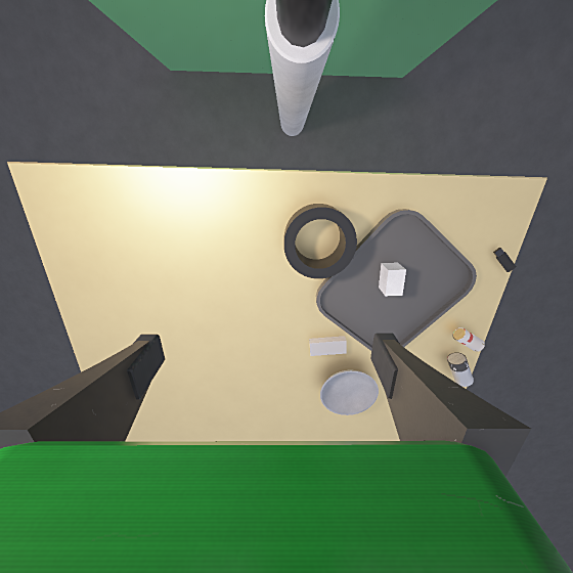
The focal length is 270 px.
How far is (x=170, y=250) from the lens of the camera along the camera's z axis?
454 mm

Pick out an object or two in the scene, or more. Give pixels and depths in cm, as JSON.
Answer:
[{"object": "bowl", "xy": [349, 392], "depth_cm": 57.3}, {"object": "battery", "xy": [469, 339], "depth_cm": 49.2}, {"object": "plug", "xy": [504, 260], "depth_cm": 45.1}, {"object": "block", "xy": [392, 278], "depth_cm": 43.2}, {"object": "tray", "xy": [425, 281], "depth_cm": 47.2}]

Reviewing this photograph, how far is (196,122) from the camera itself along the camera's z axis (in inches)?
40.50

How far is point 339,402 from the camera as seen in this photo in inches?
22.67

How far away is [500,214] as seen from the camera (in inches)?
16.85

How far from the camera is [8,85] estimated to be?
98.5 cm

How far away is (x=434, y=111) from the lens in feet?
3.314

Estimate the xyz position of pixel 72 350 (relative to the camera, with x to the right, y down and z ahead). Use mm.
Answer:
(-1172, 350, 1459)

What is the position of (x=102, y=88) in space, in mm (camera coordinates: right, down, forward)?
(-680, -733, 988)

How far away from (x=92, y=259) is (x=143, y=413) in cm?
36.7

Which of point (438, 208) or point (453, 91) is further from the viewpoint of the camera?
point (453, 91)

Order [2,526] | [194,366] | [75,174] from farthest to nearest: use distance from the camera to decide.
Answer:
[194,366]
[75,174]
[2,526]

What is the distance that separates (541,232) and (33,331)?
8.305 ft

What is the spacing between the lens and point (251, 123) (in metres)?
1.029

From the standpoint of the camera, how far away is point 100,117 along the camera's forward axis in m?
1.024

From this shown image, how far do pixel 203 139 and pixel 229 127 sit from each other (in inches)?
4.58

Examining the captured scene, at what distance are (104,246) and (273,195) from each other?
29.9 centimetres

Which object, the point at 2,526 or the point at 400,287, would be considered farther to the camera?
the point at 400,287
